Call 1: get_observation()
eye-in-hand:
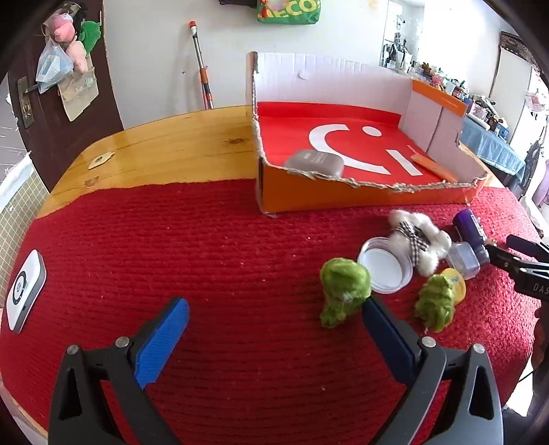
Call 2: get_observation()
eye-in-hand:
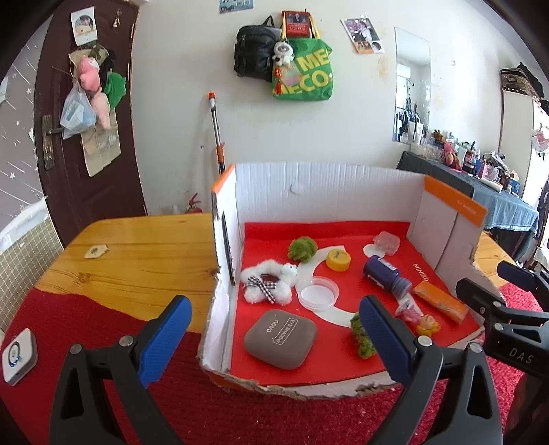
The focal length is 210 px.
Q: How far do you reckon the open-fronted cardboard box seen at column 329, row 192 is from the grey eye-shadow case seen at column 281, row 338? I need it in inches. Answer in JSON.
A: {"value_in": 6.8}
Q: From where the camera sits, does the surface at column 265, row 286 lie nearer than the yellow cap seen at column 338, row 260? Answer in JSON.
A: {"value": true}
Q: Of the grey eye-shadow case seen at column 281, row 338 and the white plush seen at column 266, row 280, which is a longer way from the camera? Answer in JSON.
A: {"value": "white plush"}
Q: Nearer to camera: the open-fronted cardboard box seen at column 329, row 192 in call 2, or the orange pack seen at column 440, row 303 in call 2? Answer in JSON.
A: {"value": "orange pack"}
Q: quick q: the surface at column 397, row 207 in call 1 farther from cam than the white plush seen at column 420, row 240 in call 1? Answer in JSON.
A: {"value": true}
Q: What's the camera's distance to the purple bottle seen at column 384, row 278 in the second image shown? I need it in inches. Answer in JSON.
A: {"value_in": 7.6}
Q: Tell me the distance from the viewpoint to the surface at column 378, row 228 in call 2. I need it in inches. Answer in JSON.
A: {"value_in": 10.2}
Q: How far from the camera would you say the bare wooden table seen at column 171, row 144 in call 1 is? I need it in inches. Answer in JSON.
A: {"value_in": 10.2}
